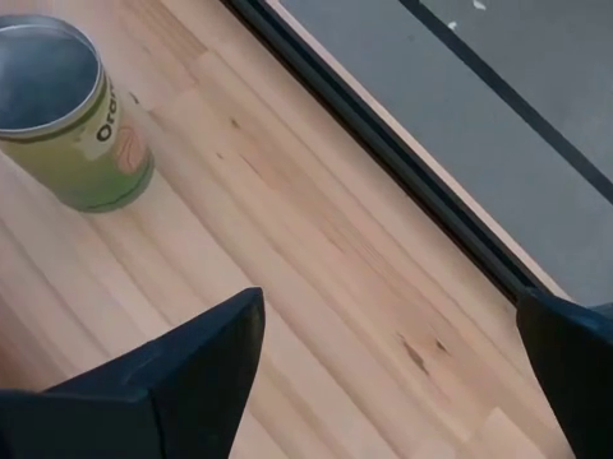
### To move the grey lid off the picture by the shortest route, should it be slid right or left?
left

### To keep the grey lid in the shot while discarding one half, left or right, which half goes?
right

